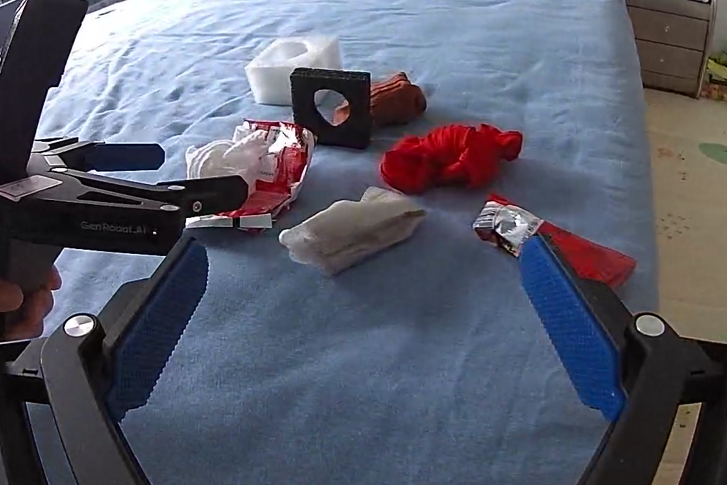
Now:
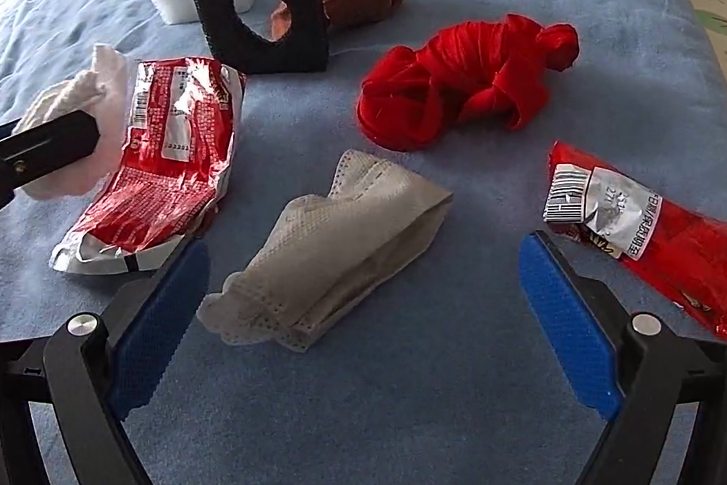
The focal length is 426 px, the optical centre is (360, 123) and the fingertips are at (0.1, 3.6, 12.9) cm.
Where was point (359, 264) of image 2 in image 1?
[367, 233]
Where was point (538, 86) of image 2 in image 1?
[489, 164]
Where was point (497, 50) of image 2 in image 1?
[463, 140]
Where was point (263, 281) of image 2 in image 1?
[319, 226]
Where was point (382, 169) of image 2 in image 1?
[389, 195]
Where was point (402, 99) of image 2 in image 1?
[406, 162]
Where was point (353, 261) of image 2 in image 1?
[365, 228]
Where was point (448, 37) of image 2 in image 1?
[438, 132]
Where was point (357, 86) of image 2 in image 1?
[383, 154]
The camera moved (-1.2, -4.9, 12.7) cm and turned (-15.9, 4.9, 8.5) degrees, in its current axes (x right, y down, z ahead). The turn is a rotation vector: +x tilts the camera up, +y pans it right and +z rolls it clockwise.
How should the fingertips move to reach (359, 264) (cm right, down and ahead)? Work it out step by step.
Same point in image 1: (367, 233)
Lens distortion: small
Without the rotation = (367, 233) rotated by (15.9, -4.9, -8.5) degrees = (338, 113)
Parallax in y = 113 - 264 = -151 px
Pixels from centre = 113 - 123 = -10 px
Depth = (focal length · move down - pixels from centre · move ahead) / parallax = (426 · (-4.9) - (-10) · 12.7) / (-151) = (-2087.4 - (-127)) / (-151) = -1960.4 / (-151) = 13.0 cm
Right of the camera = (x - centre x) · depth / focal length = (359 - 360) · 13.0 / 426 = 0.0 cm
Down from the camera = (y - centre y) · depth / focal length = (264 - 123) · 13.0 / 426 = 4.3 cm
Offset = (right, down, depth) - fingertips = (0.0, 4.3, 13.0) - (0.1, 3.6, 12.9) = (-0.1, 0.7, 0.1) cm
Would the fingertips close on that exact spot? yes
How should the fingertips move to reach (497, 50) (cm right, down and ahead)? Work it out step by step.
Same point in image 1: (463, 140)
Lens distortion: small
Without the rotation = (463, 140) rotated by (15.9, -4.9, -8.5) degrees = (420, 8)
Parallax in x = 420 - 497 = -77 px
Pixels from centre = 420 - 360 = 60 px
Depth = (focal length · move right - pixels from centre · move ahead) / parallax = (426 · (-1.2) - 60 · 12.7) / (-77) = (-511.2 - 762) / (-77) = -1273.2 / (-77) = 16.5 cm
Right of the camera ≈ 5.5 cm
Down from the camera ≈ -3.0 cm
Offset = (right, down, depth) - fingertips = (5.5, -3.0, 16.5) - (0.1, 3.6, 12.9) = (5.4, -6.6, 3.6) cm
Would the fingertips close on that exact spot? no
